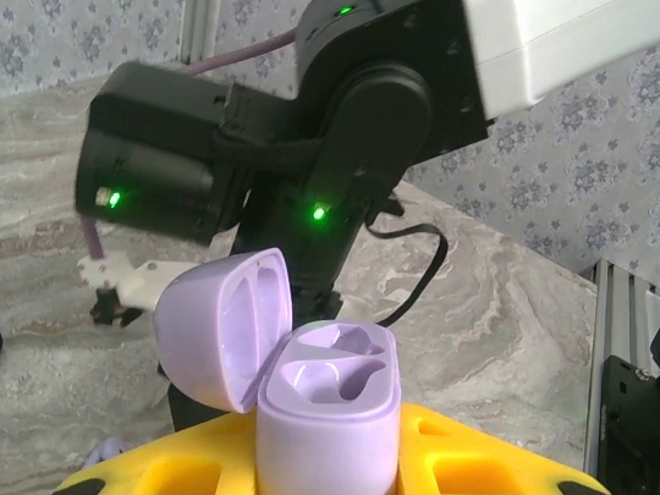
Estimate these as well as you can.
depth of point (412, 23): 16 cm.
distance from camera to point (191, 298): 7 cm.
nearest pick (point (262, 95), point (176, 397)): Point (262, 95).
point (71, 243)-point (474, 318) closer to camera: Point (71, 243).
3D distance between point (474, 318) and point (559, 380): 10 cm.
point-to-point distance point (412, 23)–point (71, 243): 37 cm.
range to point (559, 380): 47 cm.
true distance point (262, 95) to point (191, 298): 17 cm.
